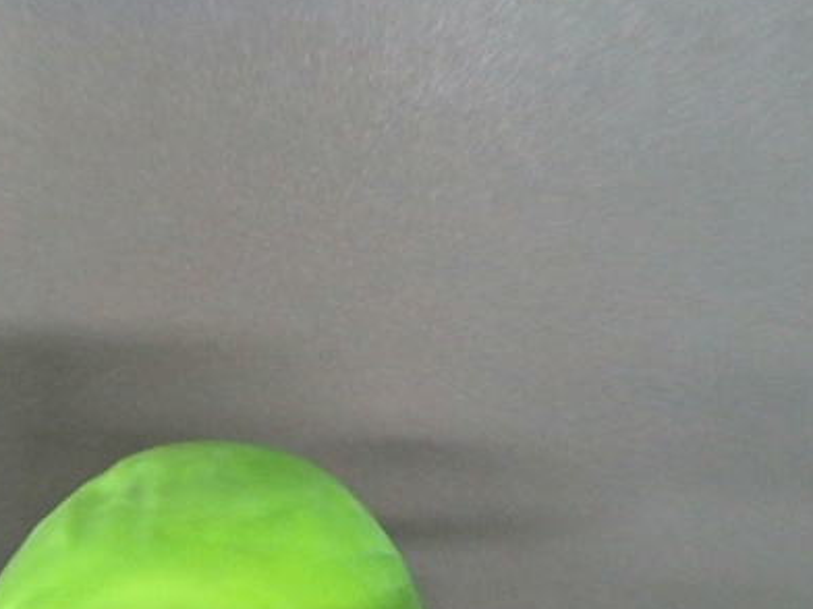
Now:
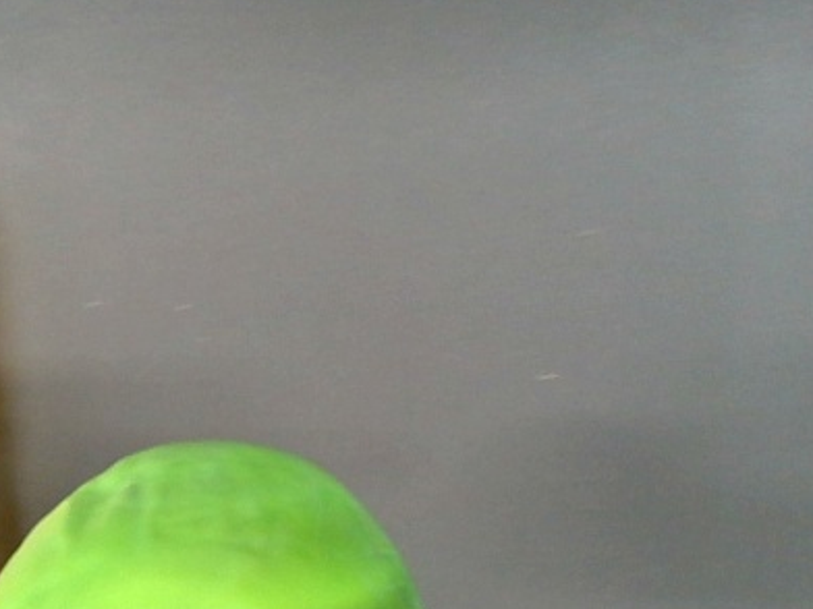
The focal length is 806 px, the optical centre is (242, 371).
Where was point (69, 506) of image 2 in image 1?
moved
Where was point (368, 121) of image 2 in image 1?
out of view
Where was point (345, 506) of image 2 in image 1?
moved
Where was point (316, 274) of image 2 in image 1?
out of view
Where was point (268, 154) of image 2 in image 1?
out of view
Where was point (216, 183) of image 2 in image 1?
out of view
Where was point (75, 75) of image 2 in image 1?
out of view
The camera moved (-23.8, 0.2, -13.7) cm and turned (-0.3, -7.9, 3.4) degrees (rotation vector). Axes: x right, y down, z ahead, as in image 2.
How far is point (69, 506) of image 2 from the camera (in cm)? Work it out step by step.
Same point in image 1: it moved, so can't triangulate
Depth by eye ≈ 14.1 cm
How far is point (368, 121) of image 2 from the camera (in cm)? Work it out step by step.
Same point in image 1: out of view, so can't triangulate
Depth by eye ≈ 34.0 cm
